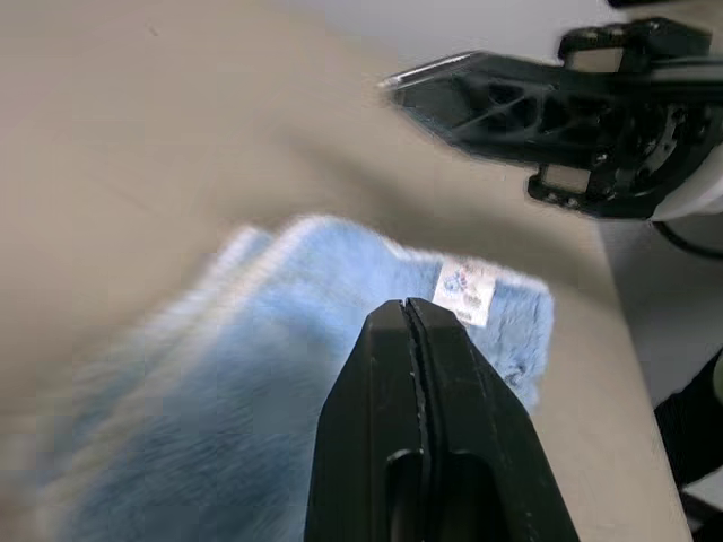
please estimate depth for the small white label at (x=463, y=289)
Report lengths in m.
Around 0.207 meters.
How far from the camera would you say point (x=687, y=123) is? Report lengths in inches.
Around 5.5 inches.
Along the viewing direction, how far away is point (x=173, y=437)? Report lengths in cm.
Around 13.1 centimeters.
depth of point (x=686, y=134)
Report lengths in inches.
Around 5.5 inches.
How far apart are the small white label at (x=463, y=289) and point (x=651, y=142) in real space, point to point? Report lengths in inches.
Around 3.7 inches.
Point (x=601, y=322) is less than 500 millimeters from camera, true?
Yes.
